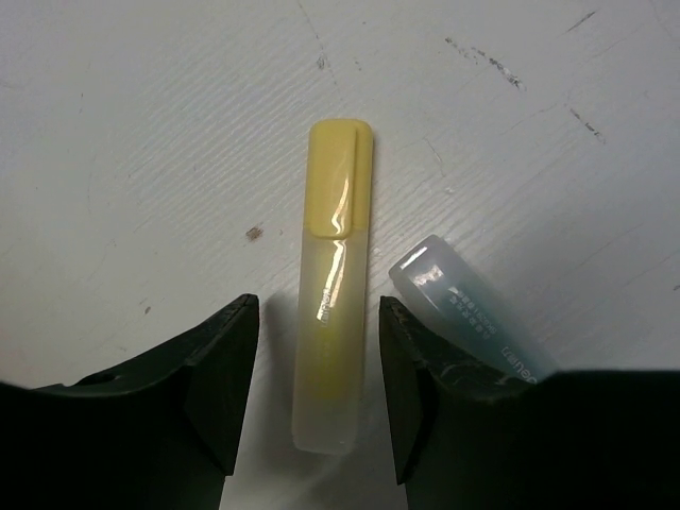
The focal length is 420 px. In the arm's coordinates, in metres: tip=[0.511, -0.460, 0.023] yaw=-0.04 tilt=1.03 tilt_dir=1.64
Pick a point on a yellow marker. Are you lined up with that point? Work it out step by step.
Yellow marker: pixel (329, 363)
Going straight down, the gripper lands at: (317, 305)
Error right in the image ≈ 0.006 m
Error up in the image ≈ -0.020 m
Image right, in the arm's axes = (cos(yaw), sin(yaw)) = (cos(-0.04), sin(-0.04)) = (0.999, -0.040)
Image up, in the arm's axes = (-sin(yaw), cos(yaw)) = (0.040, 0.999)
Move = error right · image right + error up · image up = 0.006 · (0.999, -0.040) + (-0.020) · (0.040, 0.999) = (0.005, -0.020) m
Target = tip + move = (0.511, -0.460) + (0.005, -0.020) = (0.516, -0.480) m
Distance to move = √(0.005² + (-0.020)²) = 0.021 m
Lined up (within 0.02 m)? 0.021 ≥ 0.02, so no
